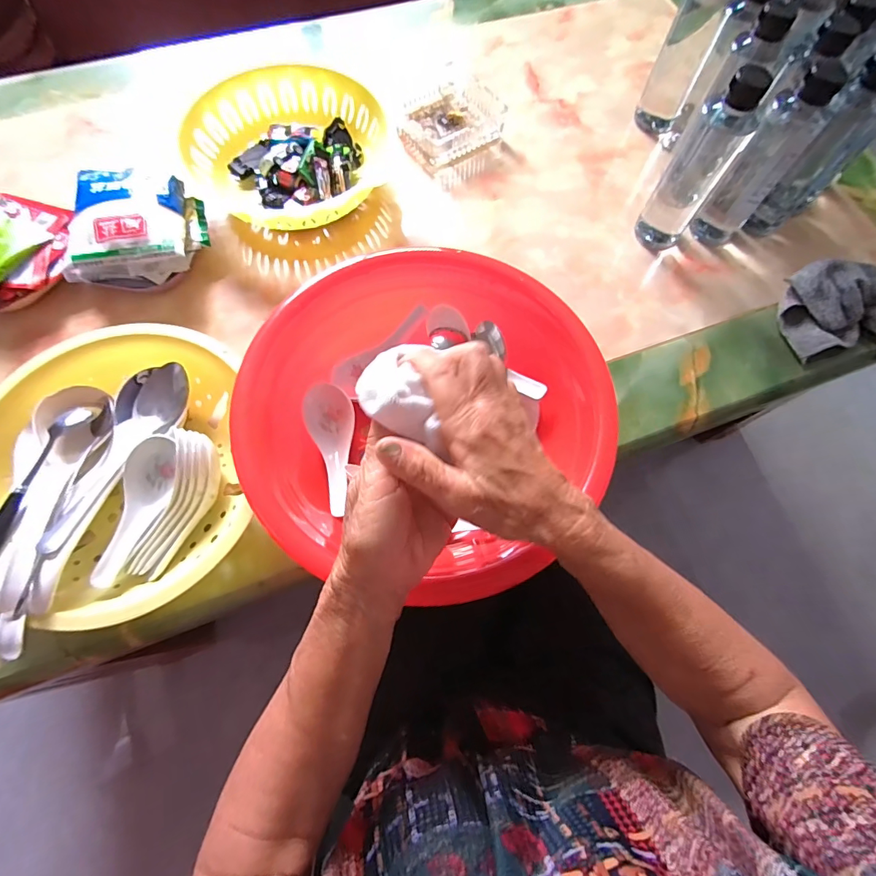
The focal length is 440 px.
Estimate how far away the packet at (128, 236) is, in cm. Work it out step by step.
Endpoints: (65, 255), (193, 254)
Physical size ≈ 14.1 cm
Size in pixels = √((193 - 65)² + (255 - 254)²) = 128 px
Depth = focal length × physical size / size in pixels = 440 × 14.1 / 128 = 48.5 cm
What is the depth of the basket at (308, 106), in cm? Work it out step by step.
Endpoints: (177, 146), (390, 146)
Physical size ≈ 25.5 cm
Size in pixels = 390 - 177 = 213 px
Depth = focal length × physical size / size in pixels = 440 × 25.5 / 213 = 52.7 cm
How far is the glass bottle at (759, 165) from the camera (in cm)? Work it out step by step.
Endpoints: (839, 60), (696, 240)
Physical size ≈ 24.2 cm
Size in pixels = √((839 - 696)² + (240 - 60)²) = 230 px
Depth = focal length × physical size / size in pixels = 440 × 24.2 / 230 = 46.3 cm
